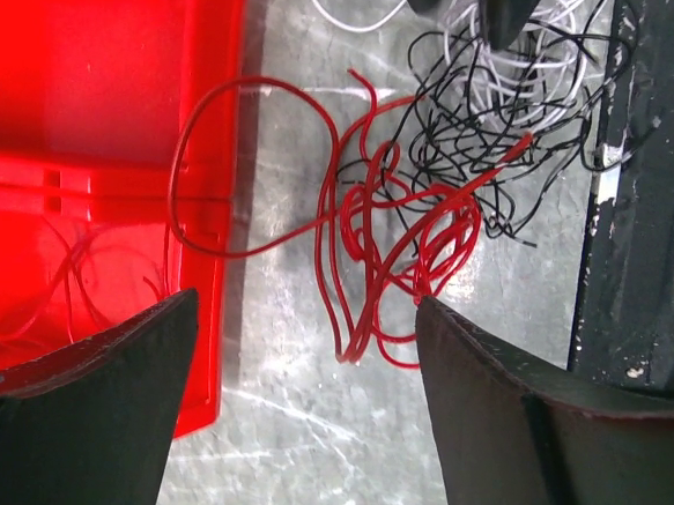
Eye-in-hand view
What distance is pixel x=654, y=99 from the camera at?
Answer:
22.7 cm
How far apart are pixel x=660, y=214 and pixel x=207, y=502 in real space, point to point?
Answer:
31.0 cm
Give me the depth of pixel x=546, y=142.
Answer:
23.4 cm
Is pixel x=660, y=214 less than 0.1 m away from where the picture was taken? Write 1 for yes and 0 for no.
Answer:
0
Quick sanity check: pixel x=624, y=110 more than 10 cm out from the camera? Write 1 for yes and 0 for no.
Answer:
1
